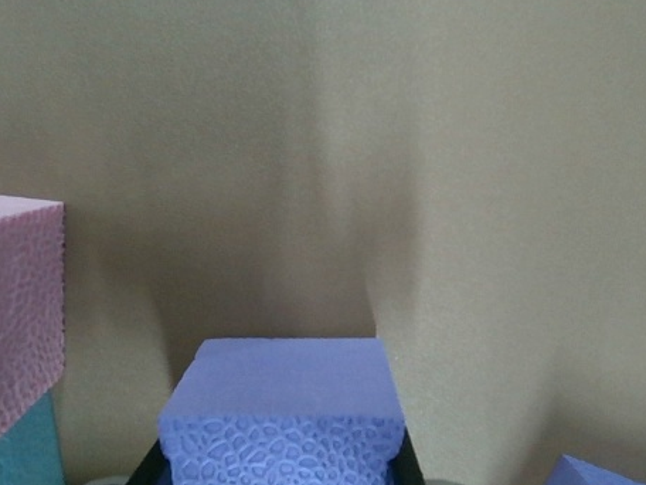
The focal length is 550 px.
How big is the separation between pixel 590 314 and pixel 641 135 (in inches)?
2.48

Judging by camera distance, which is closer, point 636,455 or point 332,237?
point 332,237

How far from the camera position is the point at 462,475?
0.661ft

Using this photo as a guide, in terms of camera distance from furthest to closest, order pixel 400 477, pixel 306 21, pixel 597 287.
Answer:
pixel 597 287 > pixel 306 21 > pixel 400 477

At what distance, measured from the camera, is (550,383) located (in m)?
0.197

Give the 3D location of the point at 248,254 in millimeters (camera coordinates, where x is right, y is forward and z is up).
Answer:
(-25, 182, -4)

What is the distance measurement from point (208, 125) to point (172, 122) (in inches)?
0.45

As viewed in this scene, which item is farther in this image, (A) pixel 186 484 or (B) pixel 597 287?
(B) pixel 597 287

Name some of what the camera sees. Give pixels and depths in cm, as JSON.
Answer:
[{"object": "purple block", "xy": [282, 392], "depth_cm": 14.5}]

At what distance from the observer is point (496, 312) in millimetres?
191

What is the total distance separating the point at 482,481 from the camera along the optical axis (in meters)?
0.202

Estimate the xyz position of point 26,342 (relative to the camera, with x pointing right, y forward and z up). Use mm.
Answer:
(-86, 156, -29)

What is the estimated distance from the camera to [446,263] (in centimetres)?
18.7

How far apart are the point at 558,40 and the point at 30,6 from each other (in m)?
0.164

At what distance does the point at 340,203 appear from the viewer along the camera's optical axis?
182 millimetres

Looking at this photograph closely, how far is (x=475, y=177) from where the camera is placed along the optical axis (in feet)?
0.600

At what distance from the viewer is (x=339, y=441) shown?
0.433ft

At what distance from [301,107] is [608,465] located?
6.88 inches
